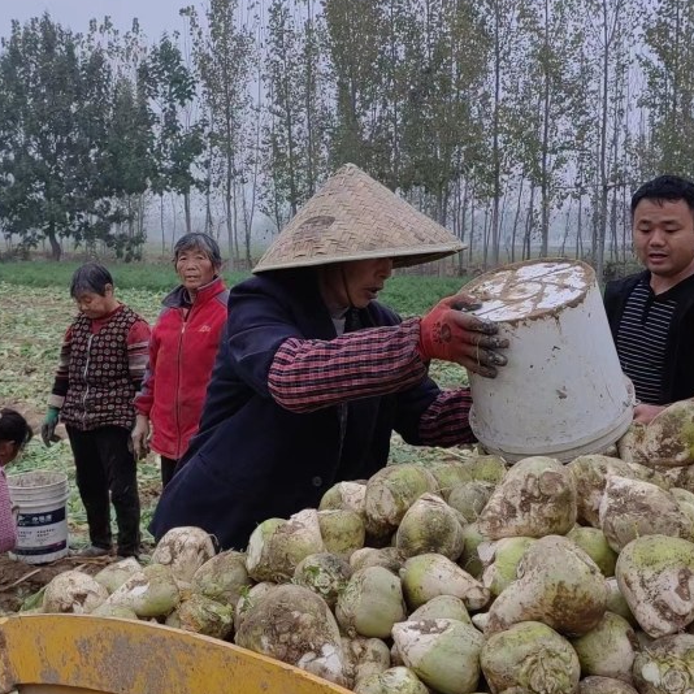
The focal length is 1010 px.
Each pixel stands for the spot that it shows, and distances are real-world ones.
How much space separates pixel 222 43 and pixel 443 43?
394 inches

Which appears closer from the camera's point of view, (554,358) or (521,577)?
(521,577)

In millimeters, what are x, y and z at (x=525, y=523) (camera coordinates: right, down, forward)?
(382, 378, 2182)

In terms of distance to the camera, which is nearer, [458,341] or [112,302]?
[458,341]

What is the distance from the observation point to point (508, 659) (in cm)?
183

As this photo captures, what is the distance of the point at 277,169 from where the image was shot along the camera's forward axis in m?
30.9

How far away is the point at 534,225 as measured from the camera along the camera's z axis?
29.0 meters

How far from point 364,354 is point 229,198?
3082cm

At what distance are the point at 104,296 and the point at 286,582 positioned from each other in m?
4.20

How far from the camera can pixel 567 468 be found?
236 centimetres

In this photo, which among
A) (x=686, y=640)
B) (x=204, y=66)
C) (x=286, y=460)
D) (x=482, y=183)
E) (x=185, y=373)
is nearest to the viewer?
(x=686, y=640)

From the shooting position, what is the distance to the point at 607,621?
2.00m

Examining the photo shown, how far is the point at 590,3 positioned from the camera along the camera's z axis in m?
26.9

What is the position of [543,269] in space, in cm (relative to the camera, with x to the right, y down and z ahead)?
(52, -20, 269)

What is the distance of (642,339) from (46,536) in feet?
12.3

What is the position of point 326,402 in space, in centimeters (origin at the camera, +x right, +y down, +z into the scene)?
(-5, 14, 260)

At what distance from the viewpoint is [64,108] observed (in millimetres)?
42791

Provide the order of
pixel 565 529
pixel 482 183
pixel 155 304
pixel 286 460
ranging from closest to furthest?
pixel 565 529 → pixel 286 460 → pixel 155 304 → pixel 482 183

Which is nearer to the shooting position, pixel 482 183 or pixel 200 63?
pixel 482 183

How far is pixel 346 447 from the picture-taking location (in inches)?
132

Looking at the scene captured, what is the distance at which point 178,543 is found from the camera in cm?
251

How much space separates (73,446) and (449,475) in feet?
14.0

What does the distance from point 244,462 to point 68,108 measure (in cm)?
4290
